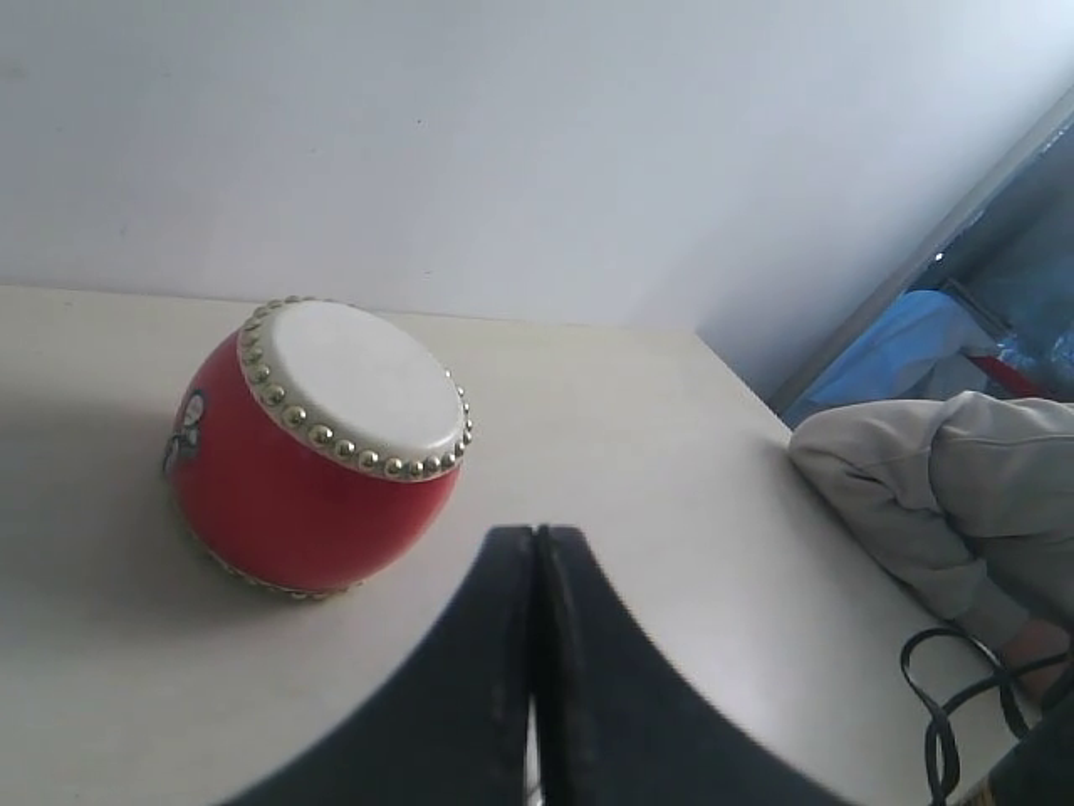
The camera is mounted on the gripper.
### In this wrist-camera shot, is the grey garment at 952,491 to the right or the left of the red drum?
Right.

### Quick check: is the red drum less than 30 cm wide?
Yes.

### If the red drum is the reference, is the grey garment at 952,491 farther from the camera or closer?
Farther.

